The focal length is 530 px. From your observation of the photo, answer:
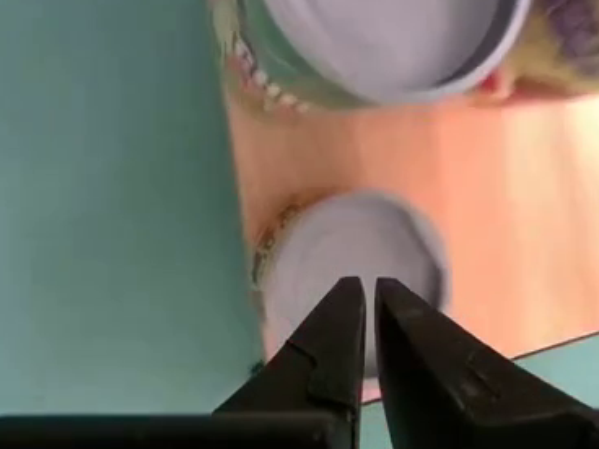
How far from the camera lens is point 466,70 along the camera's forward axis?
0.402ft

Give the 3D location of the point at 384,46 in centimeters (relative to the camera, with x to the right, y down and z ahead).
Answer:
(2.0, -4.1, 12.2)

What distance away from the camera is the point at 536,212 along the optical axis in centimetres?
22.5

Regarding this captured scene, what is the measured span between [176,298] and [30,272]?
0.189ft

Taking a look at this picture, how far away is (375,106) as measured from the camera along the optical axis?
123mm

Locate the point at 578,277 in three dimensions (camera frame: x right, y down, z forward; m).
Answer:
(0.128, 0.024, 0.235)

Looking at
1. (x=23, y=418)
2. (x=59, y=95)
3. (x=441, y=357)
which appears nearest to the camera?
(x=23, y=418)

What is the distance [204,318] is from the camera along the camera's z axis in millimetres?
236

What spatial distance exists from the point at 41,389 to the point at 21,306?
3.5cm

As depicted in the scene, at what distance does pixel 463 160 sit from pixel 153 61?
0.134 m

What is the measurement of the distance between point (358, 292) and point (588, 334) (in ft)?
0.629

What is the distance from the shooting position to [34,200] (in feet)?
0.704

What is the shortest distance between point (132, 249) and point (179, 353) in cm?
5.0

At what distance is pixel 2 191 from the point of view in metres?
0.211

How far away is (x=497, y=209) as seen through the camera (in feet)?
0.728

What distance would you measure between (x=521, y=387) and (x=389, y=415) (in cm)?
3.3

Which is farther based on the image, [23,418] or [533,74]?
[533,74]

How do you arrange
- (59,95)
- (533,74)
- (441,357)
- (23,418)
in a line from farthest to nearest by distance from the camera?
(59,95)
(533,74)
(441,357)
(23,418)

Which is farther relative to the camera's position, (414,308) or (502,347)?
(502,347)

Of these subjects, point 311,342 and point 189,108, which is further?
point 189,108

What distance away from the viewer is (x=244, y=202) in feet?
0.655

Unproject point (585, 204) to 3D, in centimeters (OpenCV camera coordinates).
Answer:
(12.8, -0.9, 23.0)

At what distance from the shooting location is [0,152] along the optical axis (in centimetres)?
21.0
